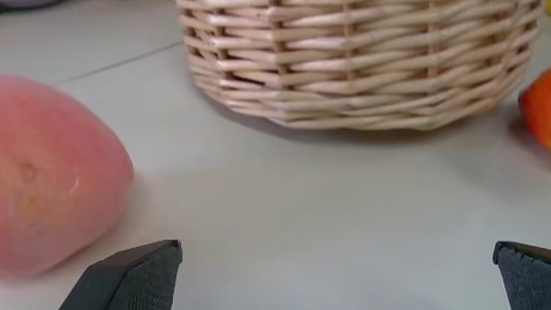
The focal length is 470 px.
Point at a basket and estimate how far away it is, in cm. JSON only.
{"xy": [316, 31], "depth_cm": 19.5}
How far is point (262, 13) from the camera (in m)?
0.195
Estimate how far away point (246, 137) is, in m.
0.236
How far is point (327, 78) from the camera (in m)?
0.206
